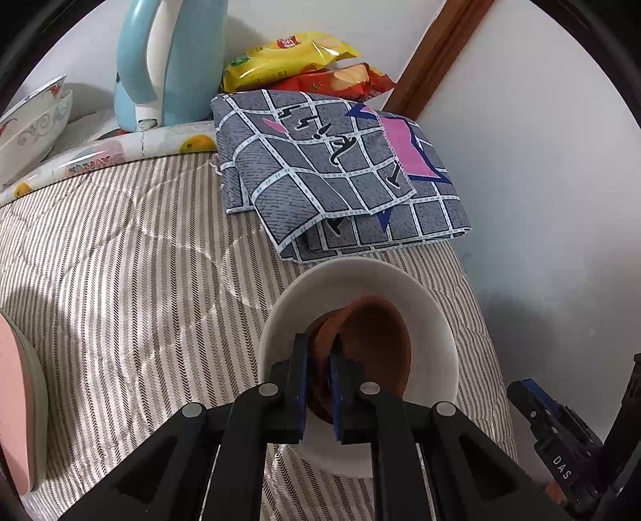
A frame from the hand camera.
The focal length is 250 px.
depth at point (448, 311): 23.2 cm
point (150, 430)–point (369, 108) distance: 35.0 cm
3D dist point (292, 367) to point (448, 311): 20.3 cm
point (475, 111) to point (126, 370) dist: 56.3 cm
